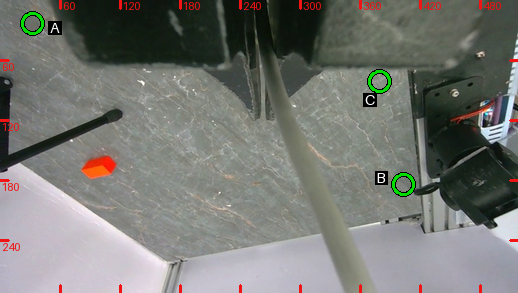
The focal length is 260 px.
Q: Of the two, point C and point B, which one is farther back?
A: point B
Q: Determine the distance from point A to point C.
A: 46.4 centimeters
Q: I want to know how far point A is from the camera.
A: 33.5 centimeters
